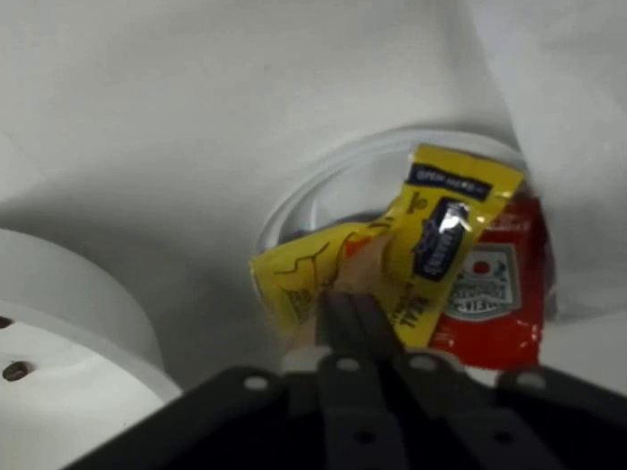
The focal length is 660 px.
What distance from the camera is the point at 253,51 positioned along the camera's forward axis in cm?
16.9

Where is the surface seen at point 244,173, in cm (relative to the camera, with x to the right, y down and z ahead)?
(-2.1, -1.8, 19.6)

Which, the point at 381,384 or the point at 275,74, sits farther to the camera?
the point at 275,74

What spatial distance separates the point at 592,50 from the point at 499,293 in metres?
0.069

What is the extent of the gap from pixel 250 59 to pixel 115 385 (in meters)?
0.153

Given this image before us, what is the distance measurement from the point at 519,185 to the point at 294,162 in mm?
61

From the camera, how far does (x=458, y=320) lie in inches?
8.04

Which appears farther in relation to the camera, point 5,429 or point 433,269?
point 5,429

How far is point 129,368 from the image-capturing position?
0.555ft

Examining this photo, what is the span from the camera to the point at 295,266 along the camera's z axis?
191 millimetres

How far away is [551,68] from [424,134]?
3.5cm

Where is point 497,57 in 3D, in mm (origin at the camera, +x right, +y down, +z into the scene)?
(44, -43, 168)

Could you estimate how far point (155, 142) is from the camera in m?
0.186

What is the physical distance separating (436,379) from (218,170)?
97 millimetres

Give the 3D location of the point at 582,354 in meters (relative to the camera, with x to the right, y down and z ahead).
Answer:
(0.101, 0.046, 0.266)

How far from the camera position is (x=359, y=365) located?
12.8 cm

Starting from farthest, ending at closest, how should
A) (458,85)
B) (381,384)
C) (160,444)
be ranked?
(458,85), (381,384), (160,444)

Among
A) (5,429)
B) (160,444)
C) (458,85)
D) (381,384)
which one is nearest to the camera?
(160,444)

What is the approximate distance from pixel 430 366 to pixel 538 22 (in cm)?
8.9

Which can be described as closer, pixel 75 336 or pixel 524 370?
pixel 524 370

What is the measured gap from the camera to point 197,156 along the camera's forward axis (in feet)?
0.624

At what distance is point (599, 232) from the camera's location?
212mm

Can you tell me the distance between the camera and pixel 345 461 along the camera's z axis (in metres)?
0.093
